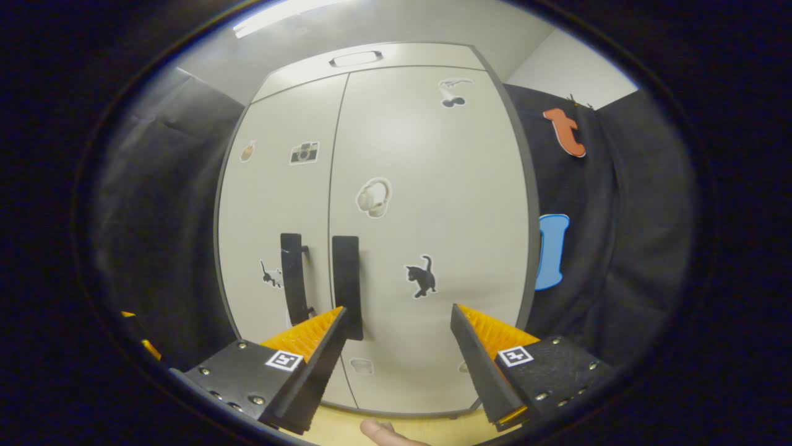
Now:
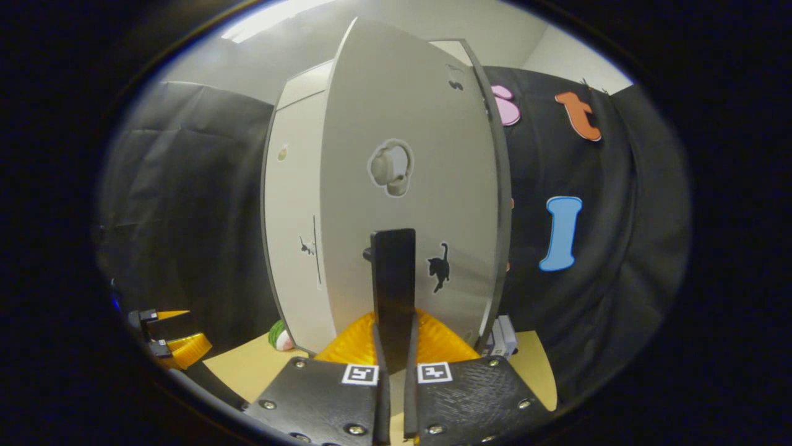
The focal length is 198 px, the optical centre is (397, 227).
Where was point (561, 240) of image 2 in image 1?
[550, 258]
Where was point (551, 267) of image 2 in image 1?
[542, 286]
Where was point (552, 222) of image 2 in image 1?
[542, 241]
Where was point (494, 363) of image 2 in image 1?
on the gripper
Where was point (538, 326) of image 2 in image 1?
hidden
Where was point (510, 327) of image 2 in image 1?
hidden
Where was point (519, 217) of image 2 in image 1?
hidden
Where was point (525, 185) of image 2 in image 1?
hidden
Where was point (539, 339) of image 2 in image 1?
hidden
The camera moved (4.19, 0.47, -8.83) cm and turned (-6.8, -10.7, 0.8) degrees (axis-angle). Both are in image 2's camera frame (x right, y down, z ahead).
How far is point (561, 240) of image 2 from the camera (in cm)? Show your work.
Match in image 1: (550, 258)
Lens distortion: too large to triangulate
Depth by eye ~ 52.2 cm
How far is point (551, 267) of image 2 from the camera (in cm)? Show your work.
Match in image 1: (542, 286)
Lens distortion: too large to triangulate
Depth by eye ~ 55.4 cm
